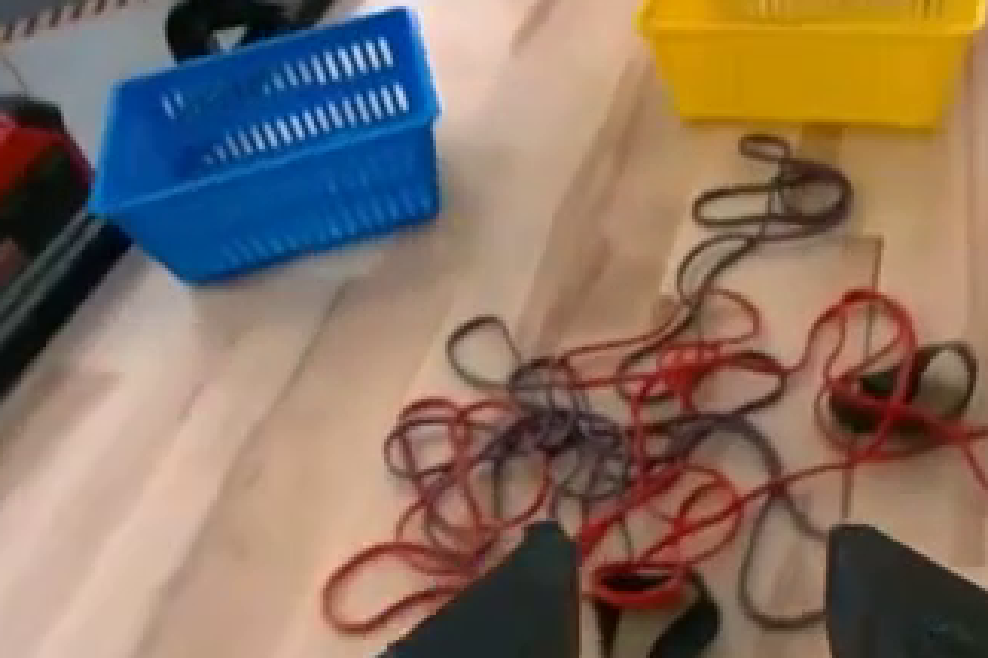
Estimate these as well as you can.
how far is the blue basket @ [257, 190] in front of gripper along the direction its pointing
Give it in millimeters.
Approximately 327 mm
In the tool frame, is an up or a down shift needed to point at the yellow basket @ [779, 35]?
Up
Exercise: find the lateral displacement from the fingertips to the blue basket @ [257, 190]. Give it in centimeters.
16.4 cm to the left
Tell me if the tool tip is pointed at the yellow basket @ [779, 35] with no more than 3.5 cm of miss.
Nope
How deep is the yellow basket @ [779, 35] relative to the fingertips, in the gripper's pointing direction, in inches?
Approximately 14.1 in
